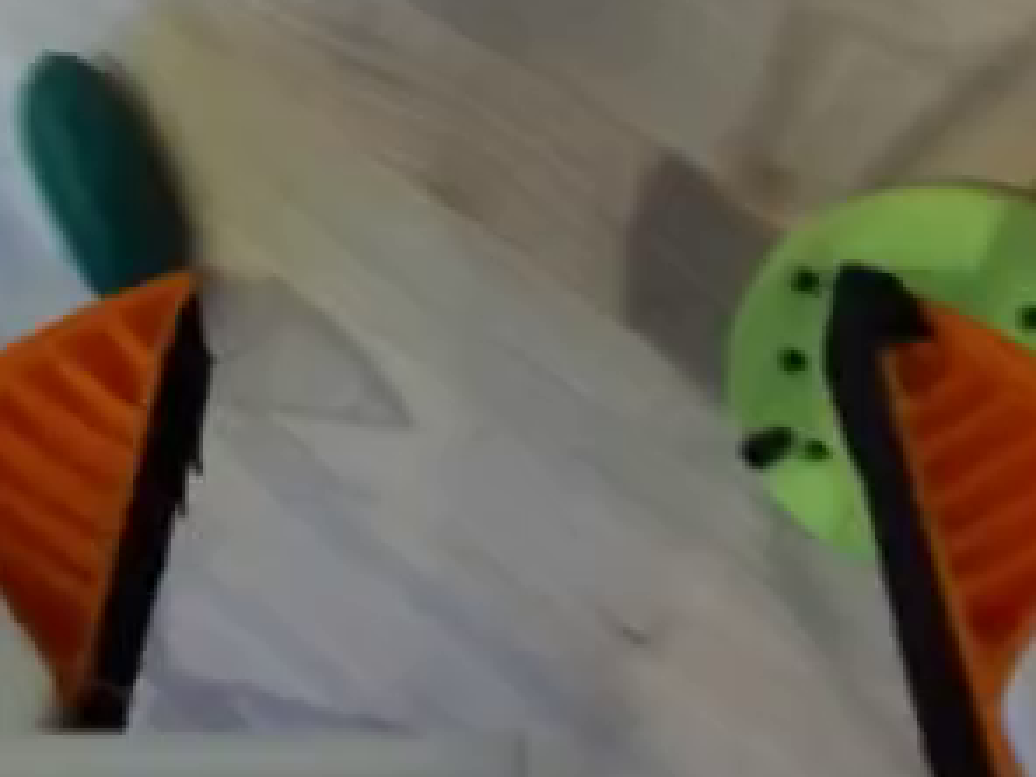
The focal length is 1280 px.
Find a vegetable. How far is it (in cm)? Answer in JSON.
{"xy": [96, 169], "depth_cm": 38.3}
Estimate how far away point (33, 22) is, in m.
0.422
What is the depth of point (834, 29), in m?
0.295
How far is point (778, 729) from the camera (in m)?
0.331
